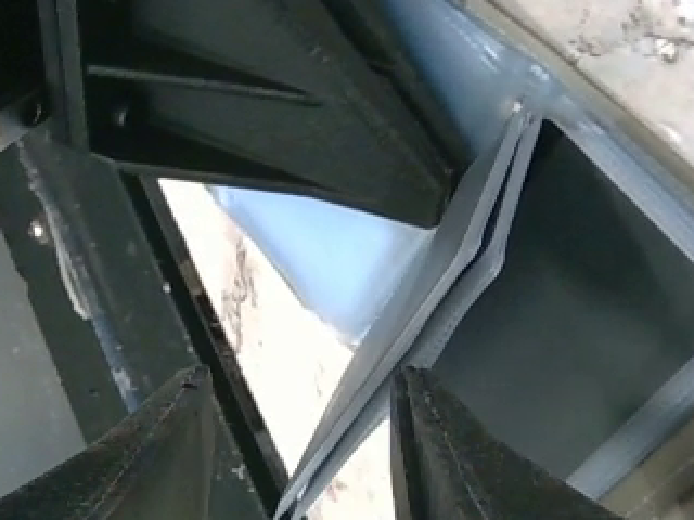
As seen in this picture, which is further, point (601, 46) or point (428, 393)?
point (601, 46)

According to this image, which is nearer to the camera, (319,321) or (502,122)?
(502,122)

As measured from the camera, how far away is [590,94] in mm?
172

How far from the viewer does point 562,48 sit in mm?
175

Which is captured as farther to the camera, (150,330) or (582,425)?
(150,330)

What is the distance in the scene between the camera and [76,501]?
3.44 inches

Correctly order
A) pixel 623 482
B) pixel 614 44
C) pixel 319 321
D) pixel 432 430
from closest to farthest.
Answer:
pixel 432 430, pixel 614 44, pixel 623 482, pixel 319 321

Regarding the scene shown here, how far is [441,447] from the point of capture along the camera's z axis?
0.103 meters

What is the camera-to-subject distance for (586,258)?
18.1 centimetres

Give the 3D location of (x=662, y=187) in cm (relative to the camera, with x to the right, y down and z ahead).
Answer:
(6.0, -1.4, 16.4)

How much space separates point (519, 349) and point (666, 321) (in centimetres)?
3.8

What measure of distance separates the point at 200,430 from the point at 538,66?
10.2 cm

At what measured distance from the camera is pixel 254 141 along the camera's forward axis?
0.185 m

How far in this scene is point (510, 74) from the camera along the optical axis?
18.2 centimetres

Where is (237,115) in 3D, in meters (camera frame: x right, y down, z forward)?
(-0.023, -0.031, 0.182)

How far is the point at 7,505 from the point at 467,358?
0.141 m

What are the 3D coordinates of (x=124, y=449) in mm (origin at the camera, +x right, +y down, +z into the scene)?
(-27, 23, 103)

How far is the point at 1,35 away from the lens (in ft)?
0.565

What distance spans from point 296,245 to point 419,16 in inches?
3.06

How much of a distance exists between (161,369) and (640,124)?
23.0cm

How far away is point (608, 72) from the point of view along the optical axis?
169 mm

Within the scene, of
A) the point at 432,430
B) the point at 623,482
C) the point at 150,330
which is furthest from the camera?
the point at 150,330

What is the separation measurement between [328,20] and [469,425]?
3.55 inches
